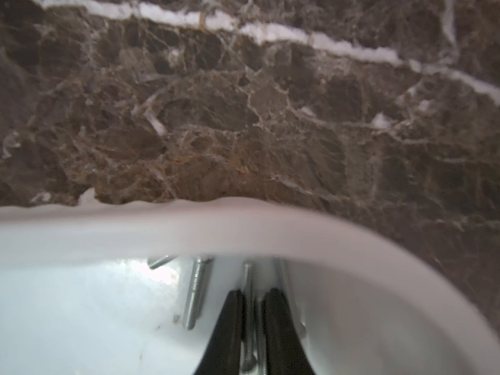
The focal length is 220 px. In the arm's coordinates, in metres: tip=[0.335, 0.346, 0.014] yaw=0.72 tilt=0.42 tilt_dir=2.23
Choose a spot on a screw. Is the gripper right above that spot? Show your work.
Screw: pixel (196, 287)
Going straight down, the gripper lands at: (251, 303)
Offset right in the picture ~ -0.023 m
Offset up in the picture ~ 0.007 m
Picture right, in the arm's axes = (cos(yaw), sin(yaw)) = (cos(0.72), sin(0.72)) = (0.752, 0.659)
Picture up, in the arm's axes = (-sin(yaw), cos(yaw)) = (-0.659, 0.752)
Move = offset right * picture right + offset up * picture up = -0.023 * (0.752, 0.659) + 0.007 * (-0.659, 0.752) = (-0.022, -0.010) m
Target = tip + move = (0.335, 0.346) + (-0.022, -0.010) = (0.313, 0.336) m
Distance to move = sqrt((-0.022)**2 + (-0.010)**2) = 0.024 m
Lined up (within 0.02 m)? 0.024 >= 0.02, so no
